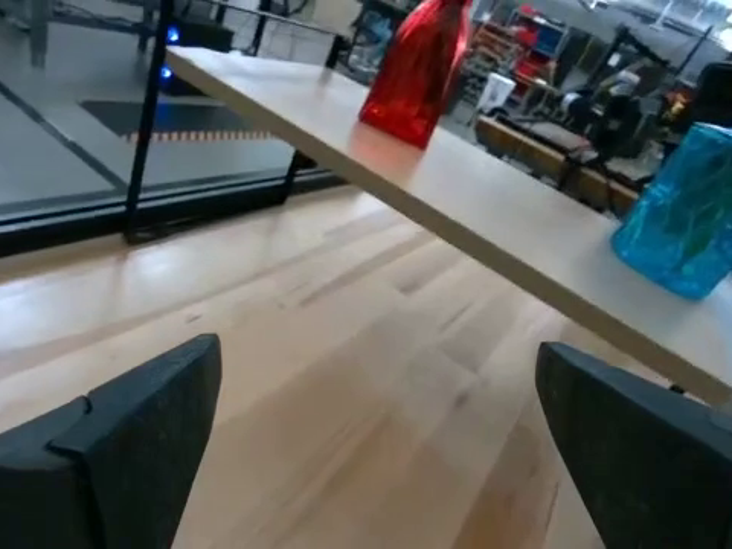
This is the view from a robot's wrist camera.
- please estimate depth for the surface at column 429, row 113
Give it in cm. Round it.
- 34 centimeters
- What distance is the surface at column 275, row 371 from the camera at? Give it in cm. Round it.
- 31 centimeters
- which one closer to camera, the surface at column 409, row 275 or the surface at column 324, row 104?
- the surface at column 324, row 104
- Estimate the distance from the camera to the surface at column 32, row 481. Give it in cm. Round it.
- 5 centimeters
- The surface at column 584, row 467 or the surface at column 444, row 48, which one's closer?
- the surface at column 584, row 467
